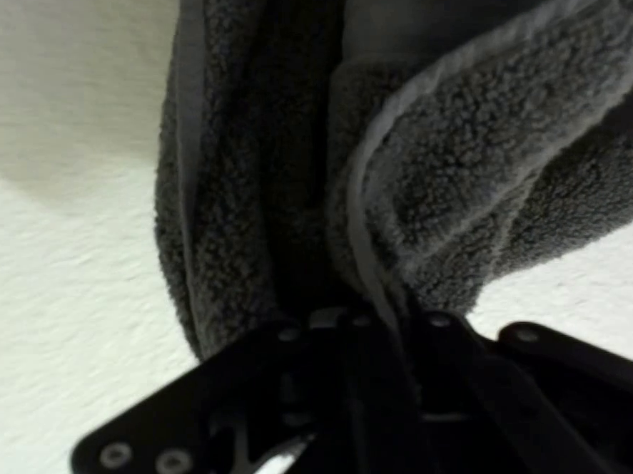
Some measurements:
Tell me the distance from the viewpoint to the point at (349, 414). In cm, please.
9.0 cm from the camera.
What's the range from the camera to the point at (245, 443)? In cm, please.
Maybe 10.6 cm.
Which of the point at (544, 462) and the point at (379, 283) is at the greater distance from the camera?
That's the point at (379, 283).
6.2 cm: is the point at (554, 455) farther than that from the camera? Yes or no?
yes
